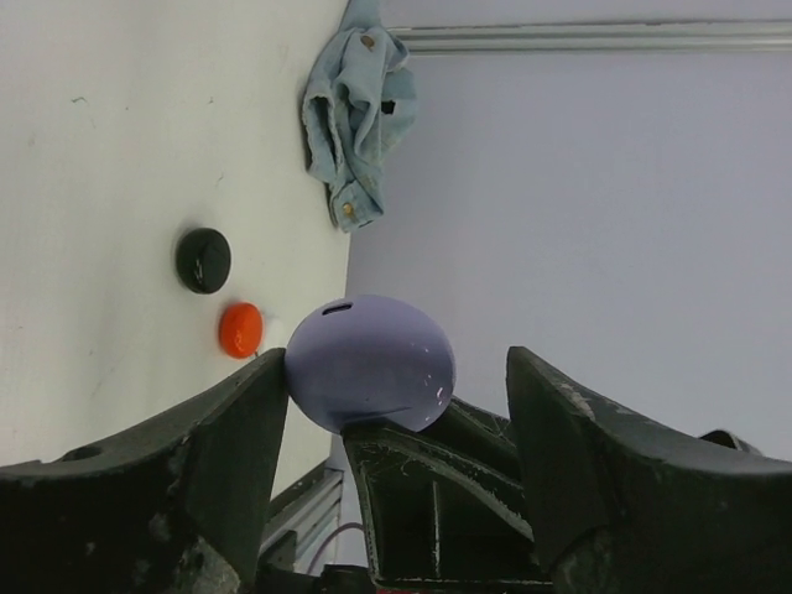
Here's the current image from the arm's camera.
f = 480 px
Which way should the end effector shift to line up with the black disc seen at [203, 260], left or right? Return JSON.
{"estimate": "left"}
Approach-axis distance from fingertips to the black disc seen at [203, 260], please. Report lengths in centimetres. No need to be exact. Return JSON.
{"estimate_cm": 16}
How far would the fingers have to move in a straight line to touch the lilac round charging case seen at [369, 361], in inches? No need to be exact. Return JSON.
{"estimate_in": 1}
